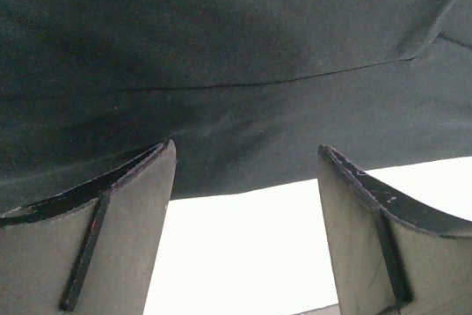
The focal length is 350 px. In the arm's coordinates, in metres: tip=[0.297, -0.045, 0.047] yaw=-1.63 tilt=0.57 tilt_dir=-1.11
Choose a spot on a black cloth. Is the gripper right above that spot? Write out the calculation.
Black cloth: at (255, 31)
Spot straight below the gripper: (217, 113)
Gap right in the image ~ 0.022 m
Gap up in the image ~ 0.038 m
Image right, in the arm's axes = (cos(yaw), sin(yaw)) = (cos(-1.63), sin(-1.63)) = (-0.059, -0.998)
Image up, in the arm's axes = (-sin(yaw), cos(yaw)) = (0.998, -0.059)
Move = gap right * image right + gap up * image up = 0.022 * (-0.059, -0.998) + 0.038 * (0.998, -0.059) = (0.037, -0.024) m
New position = tip + move = (0.297, -0.045) + (0.037, -0.024) = (0.334, -0.069) m
Length of the move = sqrt(0.037**2 + (-0.024)**2) = 0.044 m
Lined up (within 0.02 m)? 0.044 >= 0.02, so no
